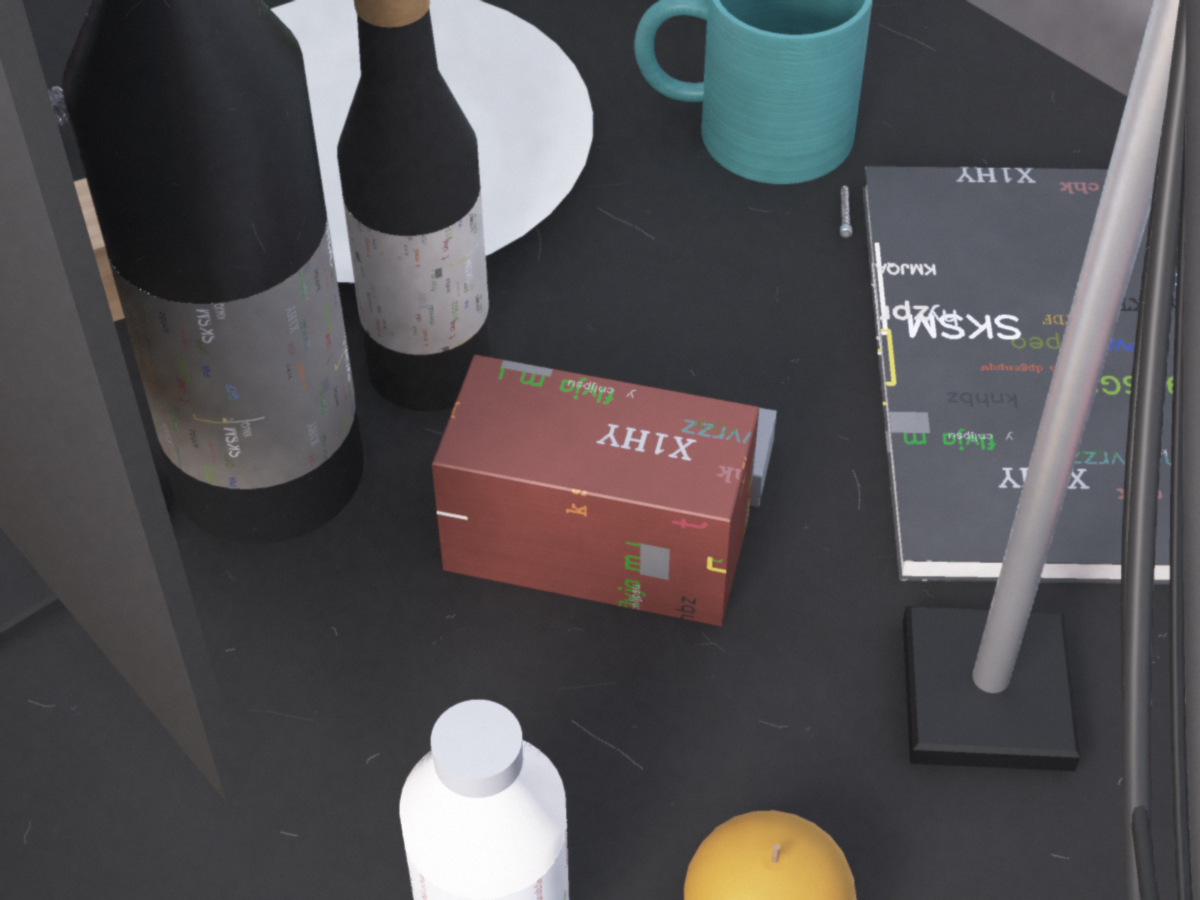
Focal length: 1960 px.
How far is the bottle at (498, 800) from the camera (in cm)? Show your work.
Real size ~ 5.6 cm
Edges: (400, 800), (564, 800)
Size in the image = 564 - 400 = 164 px
Depth = focal length * real size / size in the image = 1960 * 5.6 / 164 = 66.9 cm
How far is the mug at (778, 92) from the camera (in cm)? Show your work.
Real size ~ 10.6 cm
Edges: (659, 92), (859, 92)
Size in the image = 859 - 659 = 200 px
Depth = focal length * real size / size in the image = 1960 * 10.6 / 200 = 103.9 cm
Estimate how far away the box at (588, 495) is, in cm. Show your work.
Real size ~ 9.7 cm
Edges: (569, 595), (612, 380)
Size in the image = sqrt((612 - 569)**2 + (595 - 380)**2) = 219 px
Depth = focal length * real size / size in the image = 1960 * 9.7 / 219 = 86.8 cm
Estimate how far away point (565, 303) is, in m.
0.96
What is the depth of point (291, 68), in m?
0.71
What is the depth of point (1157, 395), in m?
0.55
